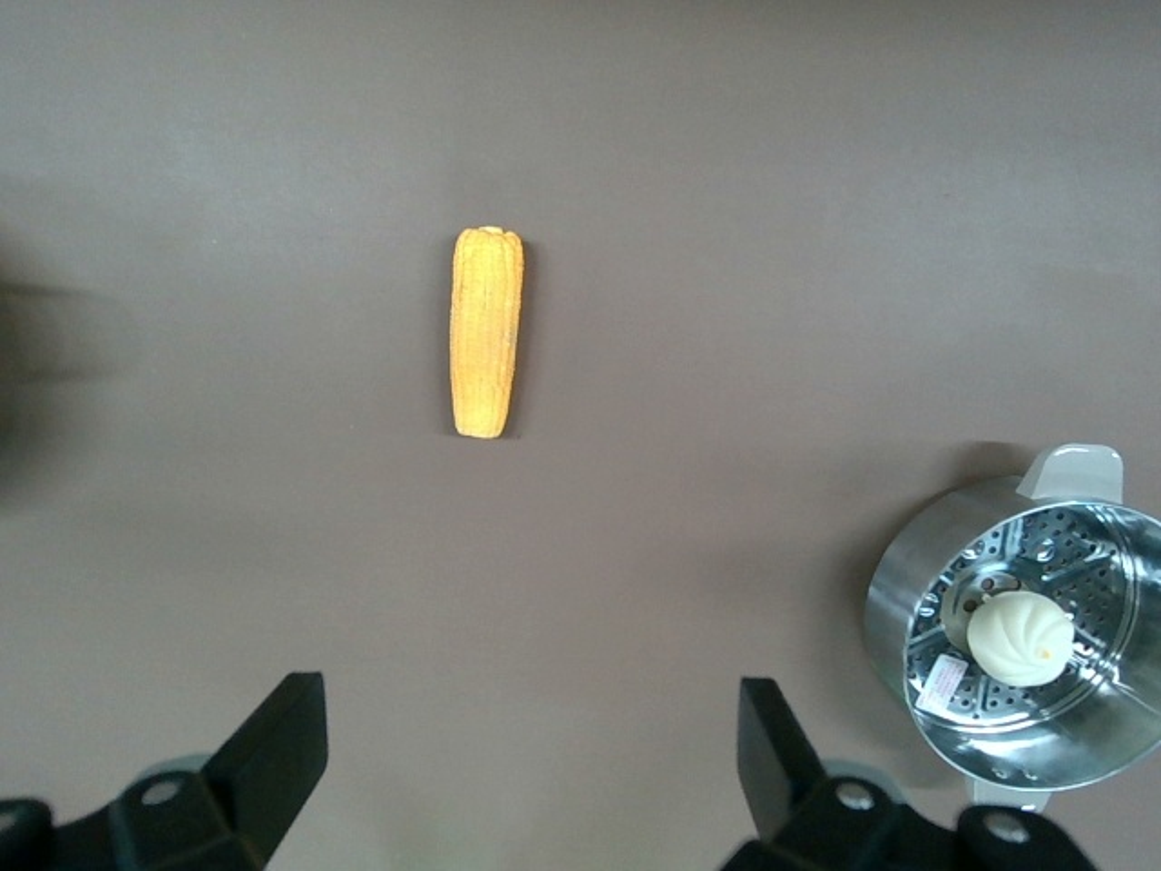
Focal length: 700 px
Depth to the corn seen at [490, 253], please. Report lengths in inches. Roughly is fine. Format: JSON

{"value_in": 20}

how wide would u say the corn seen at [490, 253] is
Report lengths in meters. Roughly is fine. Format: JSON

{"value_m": 0.05}

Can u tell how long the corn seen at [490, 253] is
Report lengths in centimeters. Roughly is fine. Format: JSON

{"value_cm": 15}

